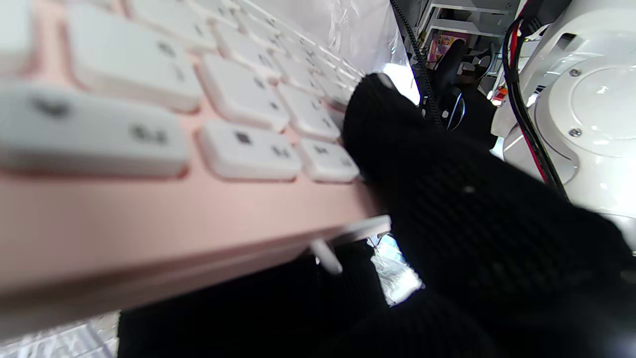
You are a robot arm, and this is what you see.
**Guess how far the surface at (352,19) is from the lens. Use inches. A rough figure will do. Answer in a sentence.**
It's about 10 inches away.

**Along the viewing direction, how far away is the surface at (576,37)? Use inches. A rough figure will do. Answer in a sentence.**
The surface at (576,37) sits about 7 inches away.

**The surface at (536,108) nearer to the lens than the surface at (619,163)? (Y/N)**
N.

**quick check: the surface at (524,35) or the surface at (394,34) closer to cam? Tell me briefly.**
The surface at (524,35), it seems.

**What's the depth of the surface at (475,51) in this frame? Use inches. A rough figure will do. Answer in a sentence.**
Its depth is about 58 inches.

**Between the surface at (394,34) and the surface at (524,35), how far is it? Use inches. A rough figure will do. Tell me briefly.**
roughly 6 inches

